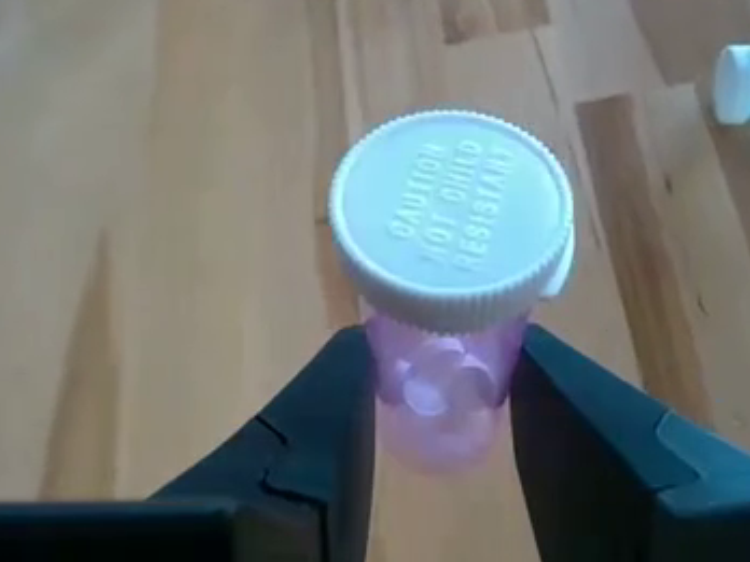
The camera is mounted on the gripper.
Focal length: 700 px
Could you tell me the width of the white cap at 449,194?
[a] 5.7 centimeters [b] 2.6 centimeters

[b] 2.6 centimeters

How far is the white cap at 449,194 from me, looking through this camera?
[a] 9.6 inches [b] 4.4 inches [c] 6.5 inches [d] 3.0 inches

[d] 3.0 inches

